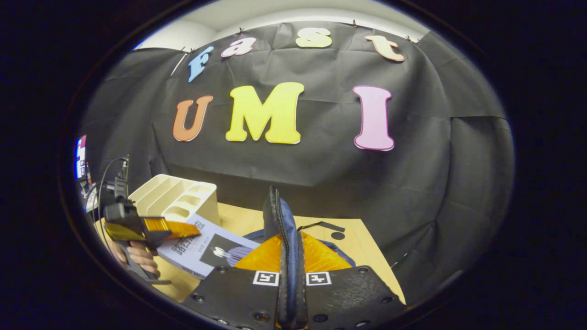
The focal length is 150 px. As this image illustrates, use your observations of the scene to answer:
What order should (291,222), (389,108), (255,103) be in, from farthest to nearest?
(255,103)
(389,108)
(291,222)

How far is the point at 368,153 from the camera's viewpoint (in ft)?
1.72

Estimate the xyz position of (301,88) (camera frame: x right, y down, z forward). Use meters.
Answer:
(0.047, -0.433, 0.532)

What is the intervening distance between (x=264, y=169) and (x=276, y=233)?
1.704 ft

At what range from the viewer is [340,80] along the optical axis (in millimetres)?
485

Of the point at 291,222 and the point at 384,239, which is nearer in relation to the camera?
the point at 291,222

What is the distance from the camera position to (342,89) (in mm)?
493

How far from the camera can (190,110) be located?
0.66m

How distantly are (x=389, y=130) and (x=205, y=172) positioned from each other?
0.88 metres

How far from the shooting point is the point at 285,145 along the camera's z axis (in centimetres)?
60.2

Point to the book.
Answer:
[208,247]

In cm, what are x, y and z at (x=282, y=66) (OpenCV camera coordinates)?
(-3.6, -60.0, 52.2)

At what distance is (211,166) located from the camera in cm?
68.9

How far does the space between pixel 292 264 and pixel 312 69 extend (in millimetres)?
753

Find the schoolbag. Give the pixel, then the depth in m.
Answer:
(286,238), 0.121 m

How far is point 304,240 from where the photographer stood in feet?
0.41

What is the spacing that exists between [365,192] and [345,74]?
593 mm

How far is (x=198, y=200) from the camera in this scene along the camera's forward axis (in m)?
0.41
